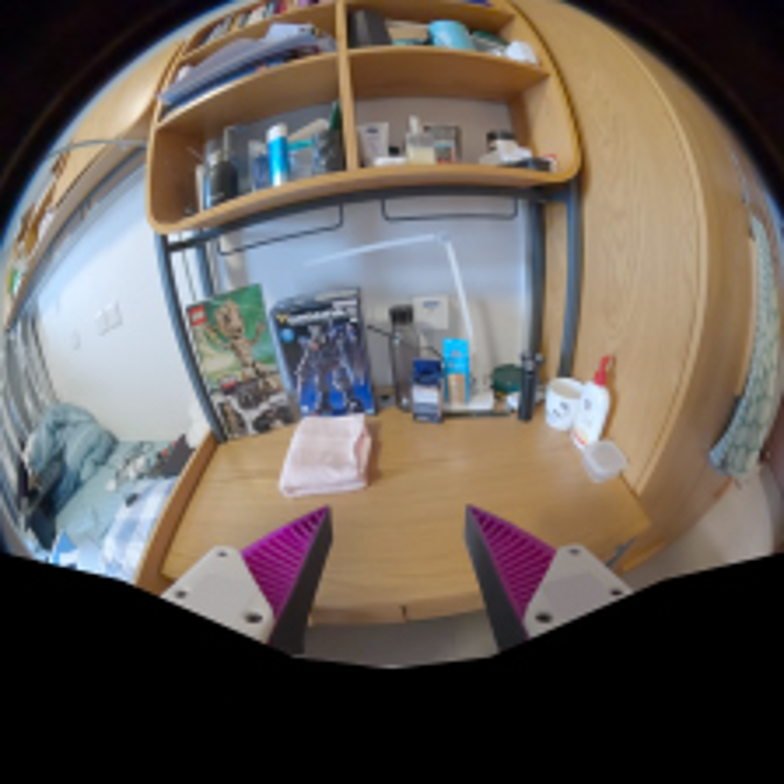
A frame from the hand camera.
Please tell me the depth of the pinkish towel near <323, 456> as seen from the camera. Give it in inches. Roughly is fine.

24 in

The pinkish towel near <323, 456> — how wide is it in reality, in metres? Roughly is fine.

0.17 m

